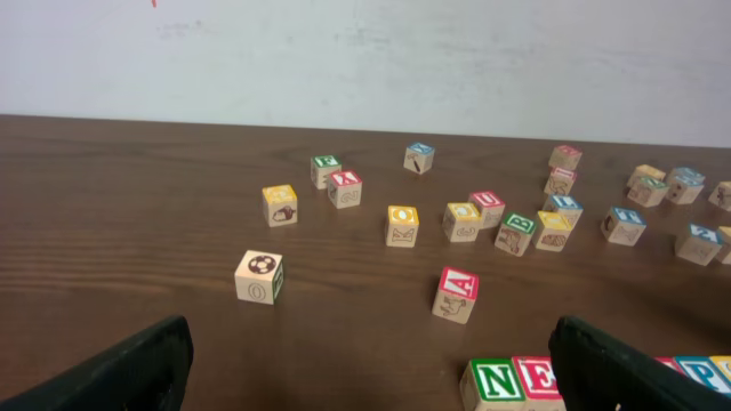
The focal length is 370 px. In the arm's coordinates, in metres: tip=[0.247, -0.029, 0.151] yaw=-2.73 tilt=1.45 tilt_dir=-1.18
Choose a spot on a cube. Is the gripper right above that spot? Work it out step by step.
Cube: pixel (280, 198)
Where the gripper would land: below the picture
Offset right in the picture ≈ -0.073 m
Offset up in the picture ≈ 0.255 m
Picture right, in the arm's axes = (cos(yaw), sin(yaw)) = (cos(-2.73), sin(-2.73)) = (-0.916, -0.400)
Picture up, in the arm's axes = (-sin(yaw), cos(yaw)) = (0.400, -0.916)
Move = offset right * picture right + offset up * picture up = -0.073 * (-0.916, -0.400) + 0.255 * (0.400, -0.916) = (0.169, -0.204) m
New position = tip + move = (0.247, -0.029) + (0.169, -0.204) = (0.416, -0.233) m
Distance to move = sqrt(0.169^2 + (-0.204)^2) = 0.265 m
Lined up (within 0.02 m)? 0.265 >= 0.02, so no
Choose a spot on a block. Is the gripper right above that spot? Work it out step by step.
Block: pixel (259, 272)
Where the gripper would land: below the picture
Offset right in the picture ≈ -0.068 m
Offset up in the picture ≈ 0.151 m
Picture right, in the arm's axes = (cos(yaw), sin(yaw)) = (cos(-2.73), sin(-2.73)) = (-0.916, -0.400)
Picture up, in the arm's axes = (-sin(yaw), cos(yaw)) = (0.400, -0.916)
Move = offset right * picture right + offset up * picture up = -0.068 * (-0.916, -0.400) + 0.151 * (0.400, -0.916) = (0.123, -0.111) m
New position = tip + move = (0.247, -0.029) + (0.123, -0.111) = (0.370, -0.140) m
Distance to move = sqrt(0.123^2 + (-0.111)^2) = 0.166 m
Lined up (within 0.02 m)? 0.166 >= 0.02, so no
